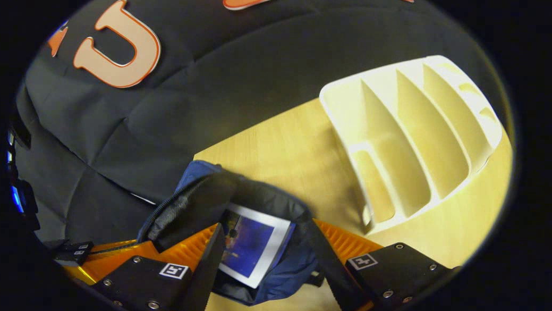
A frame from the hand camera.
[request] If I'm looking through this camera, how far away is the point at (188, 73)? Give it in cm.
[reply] Around 37.1 cm
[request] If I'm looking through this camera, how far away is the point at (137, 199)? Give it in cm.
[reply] Around 50.7 cm
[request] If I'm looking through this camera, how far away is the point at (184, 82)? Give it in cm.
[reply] Around 39.2 cm
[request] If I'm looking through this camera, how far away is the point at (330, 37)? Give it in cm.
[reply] Around 34.5 cm
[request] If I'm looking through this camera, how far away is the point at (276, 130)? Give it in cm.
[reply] Around 56.5 cm
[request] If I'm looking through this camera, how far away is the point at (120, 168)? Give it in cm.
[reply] Around 49.4 cm
